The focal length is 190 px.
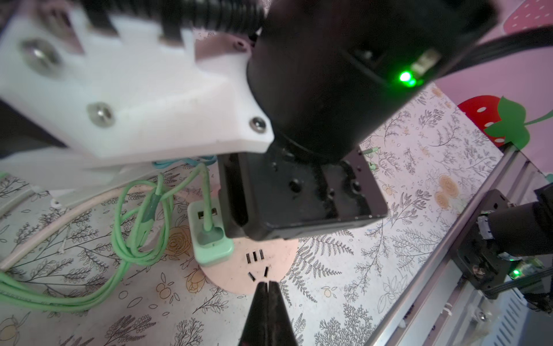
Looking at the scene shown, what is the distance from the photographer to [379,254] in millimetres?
245

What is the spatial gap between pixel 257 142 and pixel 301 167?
0.066 feet

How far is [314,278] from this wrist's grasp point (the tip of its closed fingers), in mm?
137

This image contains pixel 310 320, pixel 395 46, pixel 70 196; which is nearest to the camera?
pixel 395 46

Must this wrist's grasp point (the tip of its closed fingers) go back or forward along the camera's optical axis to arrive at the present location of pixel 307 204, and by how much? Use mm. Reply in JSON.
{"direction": "back", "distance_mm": 25}

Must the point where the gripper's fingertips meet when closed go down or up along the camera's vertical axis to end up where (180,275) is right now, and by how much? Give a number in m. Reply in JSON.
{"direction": "down", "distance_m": 0.030}

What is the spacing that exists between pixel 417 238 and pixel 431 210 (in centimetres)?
6.2

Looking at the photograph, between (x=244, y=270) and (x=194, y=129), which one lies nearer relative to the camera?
(x=194, y=129)

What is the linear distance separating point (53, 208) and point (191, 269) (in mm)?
133

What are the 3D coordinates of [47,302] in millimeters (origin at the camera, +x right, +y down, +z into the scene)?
(-167, 85, 145)

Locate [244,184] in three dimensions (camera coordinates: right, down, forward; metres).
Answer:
(-0.008, 0.001, 0.066)

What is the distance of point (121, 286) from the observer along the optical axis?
0.540 ft

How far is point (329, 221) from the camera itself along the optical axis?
0.071 m

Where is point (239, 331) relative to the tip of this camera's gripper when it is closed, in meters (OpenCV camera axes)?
(-0.025, 0.075, 0.080)

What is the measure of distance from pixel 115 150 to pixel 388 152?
36.9 centimetres

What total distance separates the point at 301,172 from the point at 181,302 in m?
0.167

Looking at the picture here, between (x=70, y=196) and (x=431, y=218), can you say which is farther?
(x=431, y=218)

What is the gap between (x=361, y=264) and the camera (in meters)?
0.233

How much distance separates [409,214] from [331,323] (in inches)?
7.48

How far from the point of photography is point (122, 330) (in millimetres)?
154

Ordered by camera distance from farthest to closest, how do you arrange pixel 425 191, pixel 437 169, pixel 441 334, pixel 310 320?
pixel 437 169 → pixel 425 191 → pixel 441 334 → pixel 310 320

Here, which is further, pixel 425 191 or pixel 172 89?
pixel 425 191

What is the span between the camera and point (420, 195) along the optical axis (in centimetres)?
30.7

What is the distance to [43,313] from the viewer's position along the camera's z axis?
14.5 centimetres

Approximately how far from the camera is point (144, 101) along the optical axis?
66mm

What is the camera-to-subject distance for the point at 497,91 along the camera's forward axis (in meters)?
0.445

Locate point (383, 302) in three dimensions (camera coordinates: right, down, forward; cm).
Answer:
(13.2, 12.9, 22.2)
